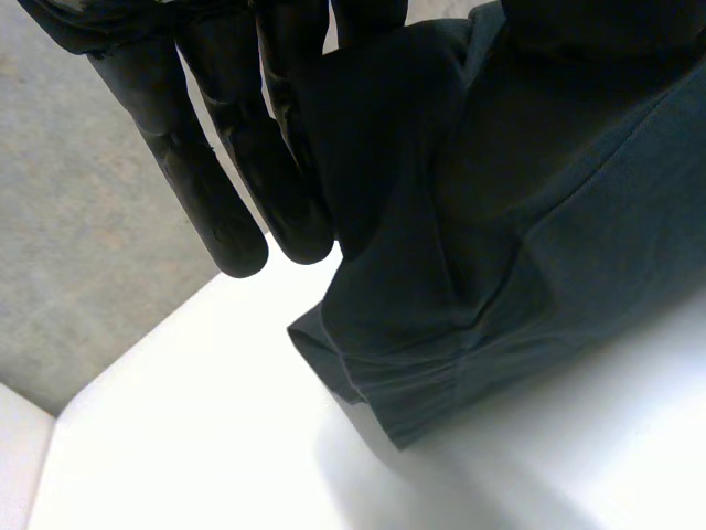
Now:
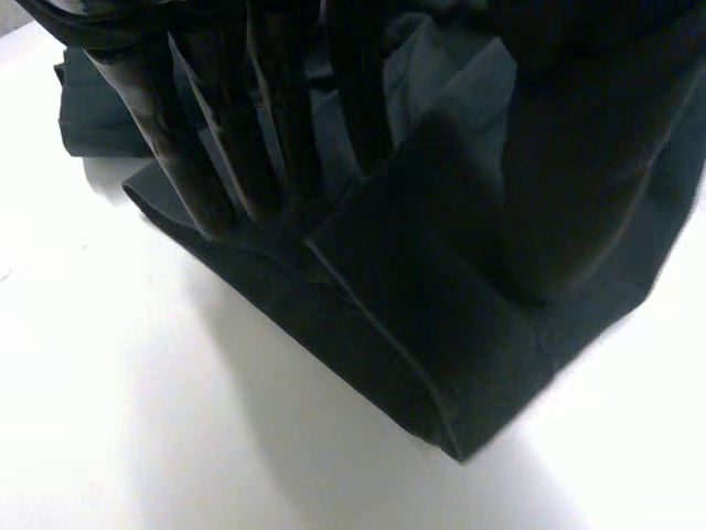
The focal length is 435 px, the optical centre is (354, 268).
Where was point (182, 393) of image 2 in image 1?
out of view
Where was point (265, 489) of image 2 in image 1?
out of view
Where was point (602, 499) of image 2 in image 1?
out of view
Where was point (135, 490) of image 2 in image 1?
out of view
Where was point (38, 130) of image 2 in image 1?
[273, 394]
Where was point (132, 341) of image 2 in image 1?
out of view
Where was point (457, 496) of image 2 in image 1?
out of view
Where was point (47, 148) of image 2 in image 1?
[291, 419]
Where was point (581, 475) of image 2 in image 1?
out of view
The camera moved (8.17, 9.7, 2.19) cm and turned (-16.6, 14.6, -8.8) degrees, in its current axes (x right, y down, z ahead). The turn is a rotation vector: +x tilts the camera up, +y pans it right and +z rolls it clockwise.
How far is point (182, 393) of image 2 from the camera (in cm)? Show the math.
In image 1: out of view, so can't triangulate
Depth by eye ≈ 16.1 cm
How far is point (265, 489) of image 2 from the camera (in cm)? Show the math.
In image 1: out of view, so can't triangulate
Depth by eye ≈ 13.5 cm
